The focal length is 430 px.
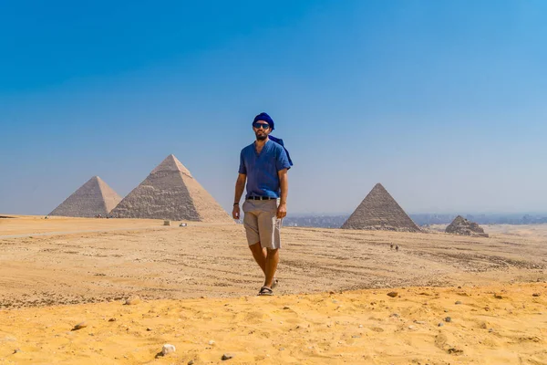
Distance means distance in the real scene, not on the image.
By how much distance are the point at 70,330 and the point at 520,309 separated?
13.7 ft

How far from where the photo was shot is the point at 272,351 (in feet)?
9.83

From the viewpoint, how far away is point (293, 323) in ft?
12.3

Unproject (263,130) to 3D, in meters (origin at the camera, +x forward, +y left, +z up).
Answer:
(5.30, 0.13, 0.65)

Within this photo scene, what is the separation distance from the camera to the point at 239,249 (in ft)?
46.8

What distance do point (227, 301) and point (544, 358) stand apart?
2.91 m

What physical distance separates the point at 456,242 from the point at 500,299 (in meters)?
20.9

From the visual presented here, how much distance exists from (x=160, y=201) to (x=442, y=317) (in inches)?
1775

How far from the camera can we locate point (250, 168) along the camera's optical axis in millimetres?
5309

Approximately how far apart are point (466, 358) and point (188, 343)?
1.94 m

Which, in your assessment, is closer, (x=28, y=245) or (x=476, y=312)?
(x=476, y=312)

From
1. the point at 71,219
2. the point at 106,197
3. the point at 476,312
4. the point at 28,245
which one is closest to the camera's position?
the point at 476,312

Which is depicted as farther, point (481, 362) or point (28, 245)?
point (28, 245)

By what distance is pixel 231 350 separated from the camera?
9.92ft

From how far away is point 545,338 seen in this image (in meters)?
3.31

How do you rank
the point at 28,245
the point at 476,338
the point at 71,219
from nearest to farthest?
the point at 476,338, the point at 28,245, the point at 71,219

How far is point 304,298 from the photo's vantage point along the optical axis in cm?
480

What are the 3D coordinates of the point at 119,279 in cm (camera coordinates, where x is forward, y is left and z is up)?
(803, 287, -181)

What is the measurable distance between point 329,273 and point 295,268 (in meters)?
0.91

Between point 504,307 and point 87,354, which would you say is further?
point 504,307

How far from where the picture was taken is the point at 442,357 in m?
2.88

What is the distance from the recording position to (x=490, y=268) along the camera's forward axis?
1342 cm

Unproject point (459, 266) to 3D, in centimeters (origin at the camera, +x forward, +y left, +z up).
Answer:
(1362, -587, -267)
